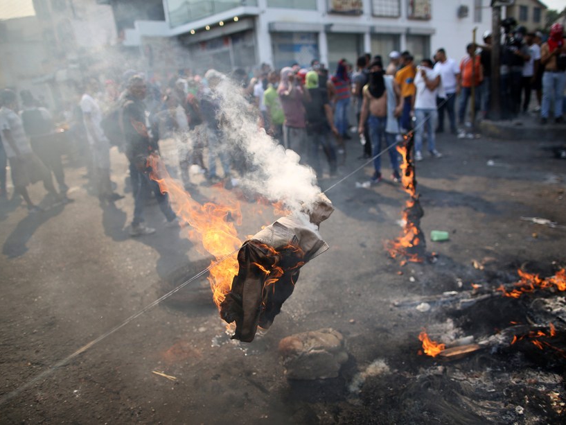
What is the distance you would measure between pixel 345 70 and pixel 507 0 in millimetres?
4710

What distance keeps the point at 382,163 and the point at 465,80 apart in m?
4.98

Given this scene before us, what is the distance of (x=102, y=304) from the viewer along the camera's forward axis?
13.8 ft

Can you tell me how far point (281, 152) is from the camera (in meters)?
3.56

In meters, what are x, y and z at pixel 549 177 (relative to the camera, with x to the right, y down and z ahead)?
(5.03, -0.67, 6.99)

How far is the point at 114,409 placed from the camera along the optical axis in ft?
9.29

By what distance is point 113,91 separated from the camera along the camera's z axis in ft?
32.5

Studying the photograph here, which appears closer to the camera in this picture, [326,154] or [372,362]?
[372,362]

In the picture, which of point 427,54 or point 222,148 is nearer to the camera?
point 222,148

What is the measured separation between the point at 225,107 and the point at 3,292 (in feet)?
13.5

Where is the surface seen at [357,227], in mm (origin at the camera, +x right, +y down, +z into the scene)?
(1140, 224, 5692)

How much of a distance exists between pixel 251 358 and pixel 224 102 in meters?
4.59

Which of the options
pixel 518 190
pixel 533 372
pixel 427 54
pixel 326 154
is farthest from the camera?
pixel 427 54

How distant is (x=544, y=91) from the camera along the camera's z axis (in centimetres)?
941

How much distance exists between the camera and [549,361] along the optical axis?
292cm

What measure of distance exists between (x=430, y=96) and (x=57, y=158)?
8236mm

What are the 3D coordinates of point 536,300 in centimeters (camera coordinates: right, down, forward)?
(247, 86, 360)

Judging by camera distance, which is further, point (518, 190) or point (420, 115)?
point (420, 115)

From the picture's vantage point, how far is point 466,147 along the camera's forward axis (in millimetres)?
9667

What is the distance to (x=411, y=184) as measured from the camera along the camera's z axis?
4.75 metres

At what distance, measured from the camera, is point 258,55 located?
17519 mm

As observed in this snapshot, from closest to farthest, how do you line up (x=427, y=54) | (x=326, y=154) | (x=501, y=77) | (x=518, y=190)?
(x=518, y=190)
(x=326, y=154)
(x=501, y=77)
(x=427, y=54)

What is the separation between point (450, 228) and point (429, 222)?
0.31 meters
